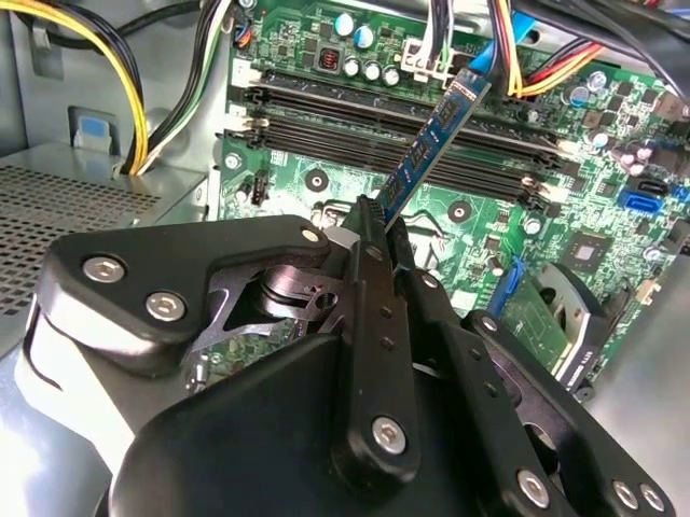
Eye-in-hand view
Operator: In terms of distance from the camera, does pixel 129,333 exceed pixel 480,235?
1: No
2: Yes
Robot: 1: No
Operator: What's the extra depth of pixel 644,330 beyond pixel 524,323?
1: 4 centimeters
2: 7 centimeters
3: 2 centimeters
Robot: 1: 4 centimeters
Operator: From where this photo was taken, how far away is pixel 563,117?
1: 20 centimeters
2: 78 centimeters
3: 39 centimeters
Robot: 1: 20 centimeters
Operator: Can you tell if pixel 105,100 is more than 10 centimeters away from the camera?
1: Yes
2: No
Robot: 1: Yes
